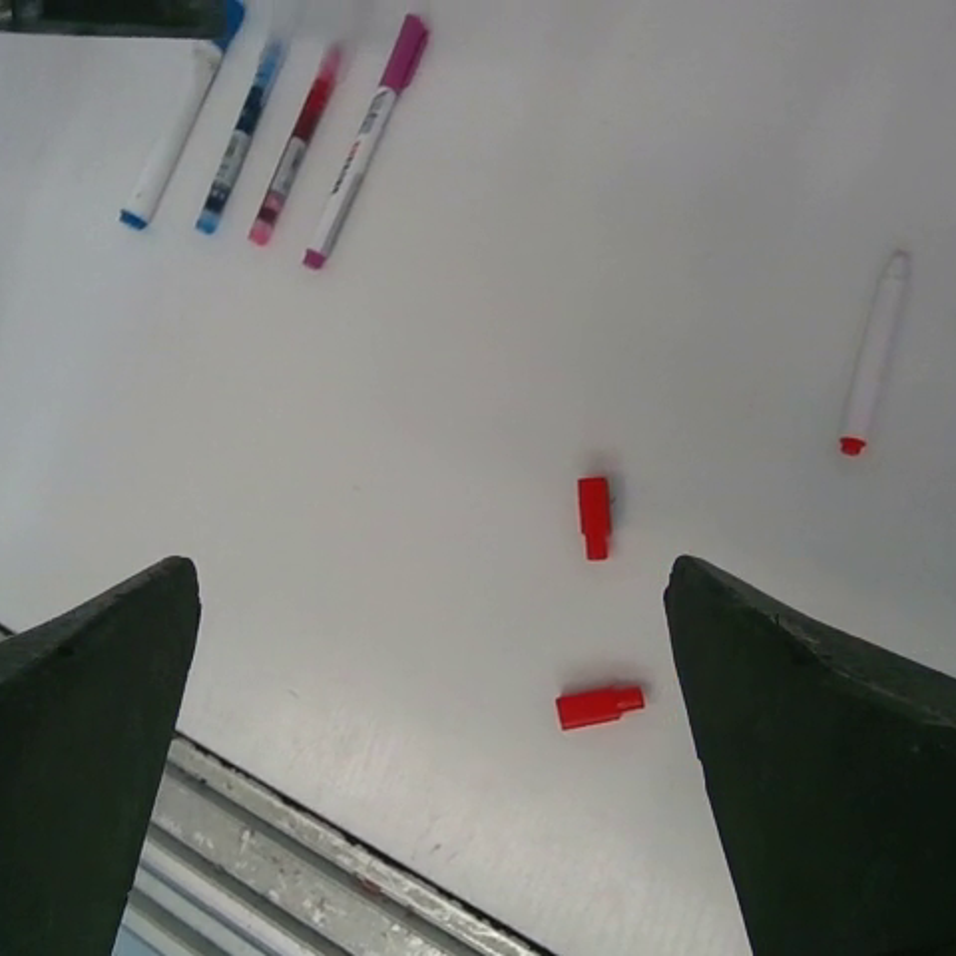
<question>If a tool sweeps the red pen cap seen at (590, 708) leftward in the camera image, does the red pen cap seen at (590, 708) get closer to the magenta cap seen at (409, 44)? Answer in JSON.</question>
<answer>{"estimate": "yes"}</answer>
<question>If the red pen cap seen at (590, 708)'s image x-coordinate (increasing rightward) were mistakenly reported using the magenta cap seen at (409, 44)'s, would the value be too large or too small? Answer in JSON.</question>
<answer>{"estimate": "too small"}</answer>
